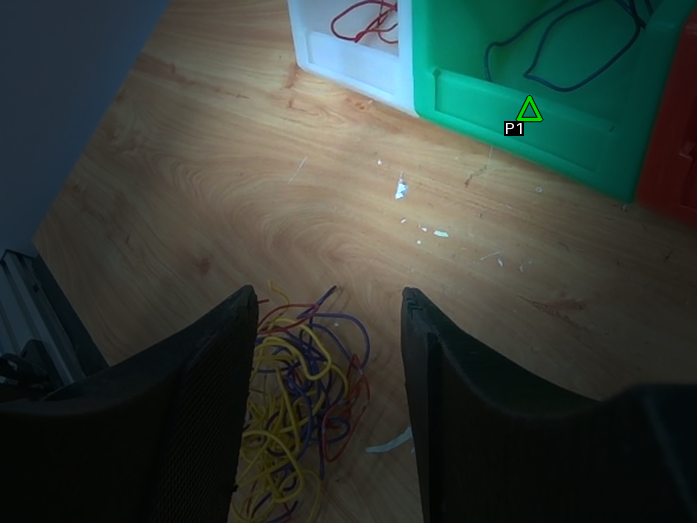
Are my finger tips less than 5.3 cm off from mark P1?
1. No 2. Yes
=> 1
